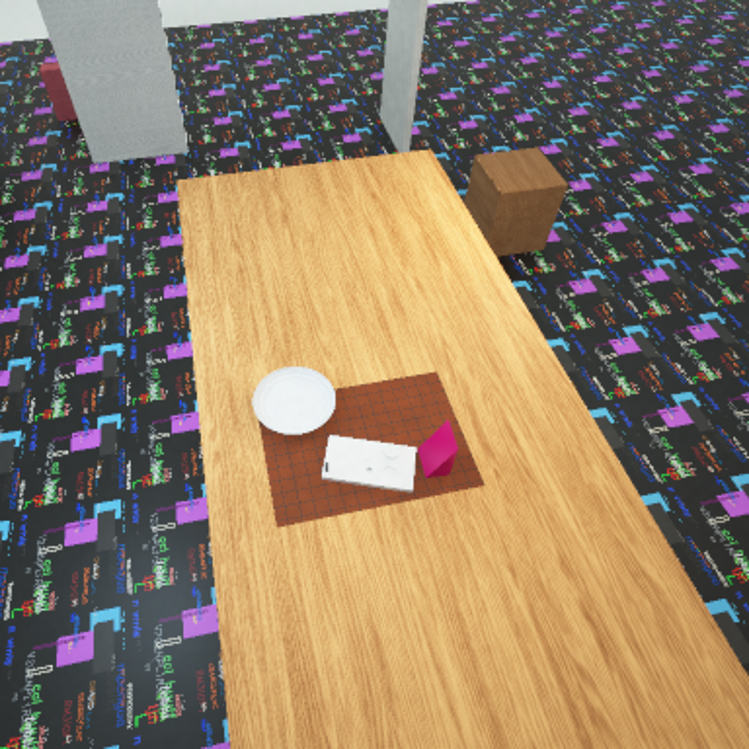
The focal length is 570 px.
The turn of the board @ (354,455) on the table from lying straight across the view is 6°.
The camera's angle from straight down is 38°.
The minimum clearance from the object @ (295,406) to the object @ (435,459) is 0.198m.
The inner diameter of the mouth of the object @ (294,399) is 0.180m.
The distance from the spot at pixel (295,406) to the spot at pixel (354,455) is 0.180m.
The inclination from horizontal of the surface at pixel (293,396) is 0°.
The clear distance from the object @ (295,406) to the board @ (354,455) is 0.027m.
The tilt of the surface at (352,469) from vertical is 89°.
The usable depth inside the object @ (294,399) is 0.014m.
